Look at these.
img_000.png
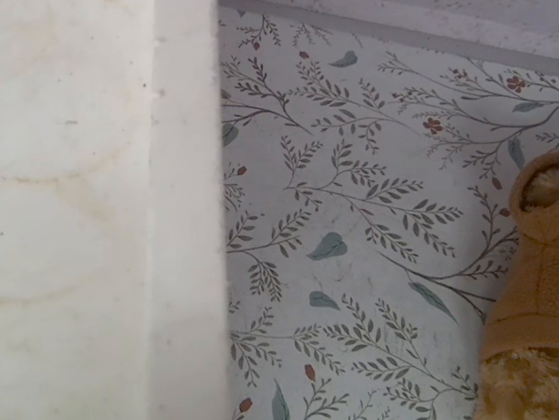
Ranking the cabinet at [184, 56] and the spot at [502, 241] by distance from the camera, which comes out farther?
spot at [502, 241]
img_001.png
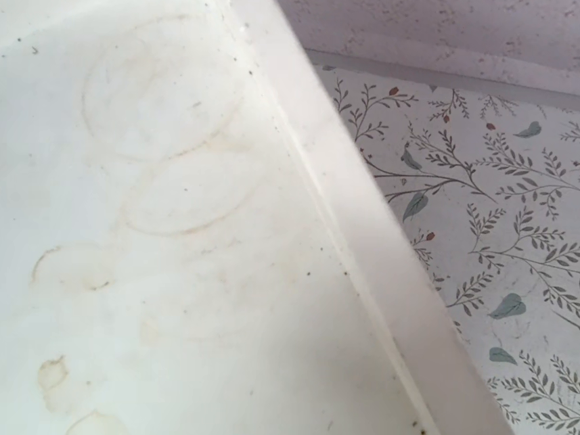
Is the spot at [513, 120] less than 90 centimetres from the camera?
Yes
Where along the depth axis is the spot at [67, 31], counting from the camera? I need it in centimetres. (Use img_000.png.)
13.2
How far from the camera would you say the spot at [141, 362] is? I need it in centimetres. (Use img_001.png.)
14.9
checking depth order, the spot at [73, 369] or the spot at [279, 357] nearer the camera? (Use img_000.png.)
spot at [73, 369]
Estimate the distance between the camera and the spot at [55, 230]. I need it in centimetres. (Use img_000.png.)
11.5
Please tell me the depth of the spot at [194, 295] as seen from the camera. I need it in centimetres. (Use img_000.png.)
8.9
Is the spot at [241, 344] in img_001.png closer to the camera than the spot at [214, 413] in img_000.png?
No
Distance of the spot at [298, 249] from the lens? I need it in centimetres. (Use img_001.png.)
14.7
